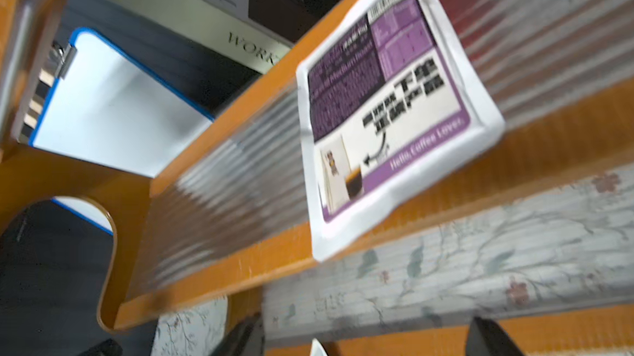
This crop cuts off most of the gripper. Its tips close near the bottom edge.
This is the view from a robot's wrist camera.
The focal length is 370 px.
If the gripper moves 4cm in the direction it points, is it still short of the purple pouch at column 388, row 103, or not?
Yes.

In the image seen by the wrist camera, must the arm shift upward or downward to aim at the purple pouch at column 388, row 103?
Up.

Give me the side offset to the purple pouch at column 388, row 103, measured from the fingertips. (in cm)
Right 0.7cm.

